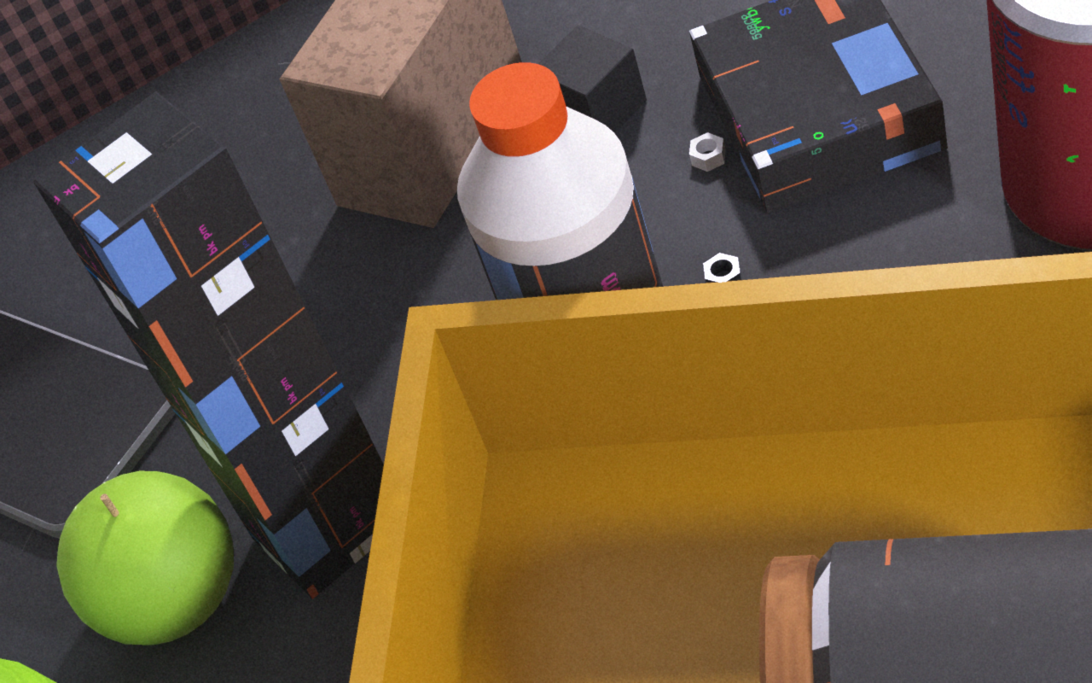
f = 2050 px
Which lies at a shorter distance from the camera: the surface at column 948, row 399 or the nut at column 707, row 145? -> the surface at column 948, row 399
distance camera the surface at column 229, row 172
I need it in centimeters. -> approximately 58.6 centimeters
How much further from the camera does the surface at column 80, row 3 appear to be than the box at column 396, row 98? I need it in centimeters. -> approximately 19.5 centimeters
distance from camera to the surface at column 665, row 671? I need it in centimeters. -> approximately 66.1 centimeters
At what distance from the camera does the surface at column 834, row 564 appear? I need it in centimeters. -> approximately 57.8 centimeters
